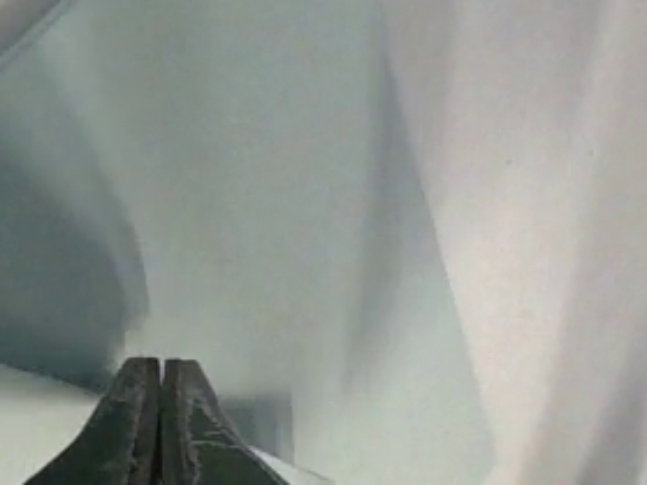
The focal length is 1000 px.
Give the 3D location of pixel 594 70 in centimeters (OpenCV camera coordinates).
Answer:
(6.1, -4.0, 24.4)

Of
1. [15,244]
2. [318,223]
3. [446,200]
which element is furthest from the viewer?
[446,200]

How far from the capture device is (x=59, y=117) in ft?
0.427

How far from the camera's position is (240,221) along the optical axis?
0.555 ft

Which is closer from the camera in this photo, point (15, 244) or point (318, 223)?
point (15, 244)

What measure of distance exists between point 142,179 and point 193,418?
45 millimetres

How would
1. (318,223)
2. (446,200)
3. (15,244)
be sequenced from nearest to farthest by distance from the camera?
(15,244) → (318,223) → (446,200)

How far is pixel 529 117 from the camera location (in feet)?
0.759

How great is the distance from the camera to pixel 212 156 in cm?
15.6

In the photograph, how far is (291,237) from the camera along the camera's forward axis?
0.182m

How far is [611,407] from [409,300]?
7.02 inches

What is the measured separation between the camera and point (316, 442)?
22.4 centimetres

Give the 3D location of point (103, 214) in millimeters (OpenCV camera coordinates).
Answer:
(-33, -4, 144)

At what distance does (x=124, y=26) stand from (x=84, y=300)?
4.2 centimetres

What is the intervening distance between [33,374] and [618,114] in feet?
0.574

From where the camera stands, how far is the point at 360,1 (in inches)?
6.59

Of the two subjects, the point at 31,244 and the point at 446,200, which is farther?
the point at 446,200

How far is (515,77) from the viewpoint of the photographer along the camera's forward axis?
8.60 inches

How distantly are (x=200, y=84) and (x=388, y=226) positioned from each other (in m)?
0.069

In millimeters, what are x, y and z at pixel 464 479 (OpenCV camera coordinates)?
(40, 69, 301)

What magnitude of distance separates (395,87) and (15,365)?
0.282 feet

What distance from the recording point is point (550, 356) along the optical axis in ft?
1.018
